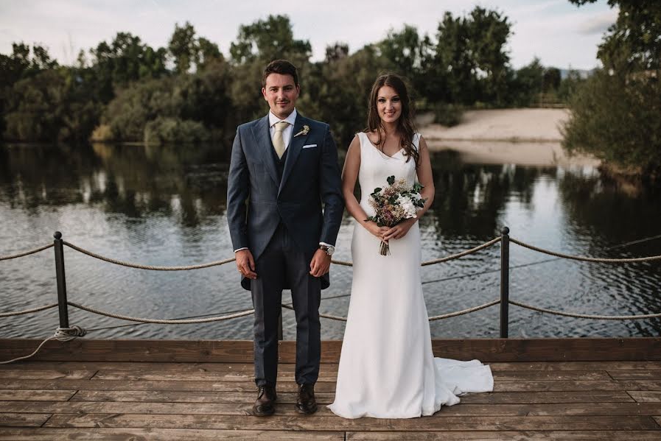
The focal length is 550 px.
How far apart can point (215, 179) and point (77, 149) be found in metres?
26.2

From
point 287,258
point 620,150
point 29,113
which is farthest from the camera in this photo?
point 29,113

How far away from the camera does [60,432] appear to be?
319 centimetres

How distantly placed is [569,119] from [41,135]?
4946 centimetres

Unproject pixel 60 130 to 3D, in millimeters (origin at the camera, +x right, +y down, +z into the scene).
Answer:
(-26559, -8830, 53965)

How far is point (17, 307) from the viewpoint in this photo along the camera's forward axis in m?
9.02

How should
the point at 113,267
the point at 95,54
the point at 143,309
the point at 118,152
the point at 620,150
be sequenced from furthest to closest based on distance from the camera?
the point at 95,54
the point at 118,152
the point at 620,150
the point at 113,267
the point at 143,309

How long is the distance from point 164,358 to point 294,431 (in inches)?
59.4

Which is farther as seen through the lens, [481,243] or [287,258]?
[481,243]

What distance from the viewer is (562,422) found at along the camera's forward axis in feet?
10.6

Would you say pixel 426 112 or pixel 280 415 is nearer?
pixel 280 415

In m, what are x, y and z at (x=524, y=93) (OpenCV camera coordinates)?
(20.31, -13.35, 57.55)

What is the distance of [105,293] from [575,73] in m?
49.1

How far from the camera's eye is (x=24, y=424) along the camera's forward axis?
10.8 ft

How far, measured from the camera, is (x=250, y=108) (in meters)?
50.1

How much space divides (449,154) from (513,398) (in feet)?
112

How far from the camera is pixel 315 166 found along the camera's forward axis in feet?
11.0

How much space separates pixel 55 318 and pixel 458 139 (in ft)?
155

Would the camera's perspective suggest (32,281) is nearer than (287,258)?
No

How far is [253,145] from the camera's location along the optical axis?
3.28 m

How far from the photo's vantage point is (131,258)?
39.2 ft

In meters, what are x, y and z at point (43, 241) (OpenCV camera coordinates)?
(-6.90, 0.51, 13.20)

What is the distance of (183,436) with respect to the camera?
314cm
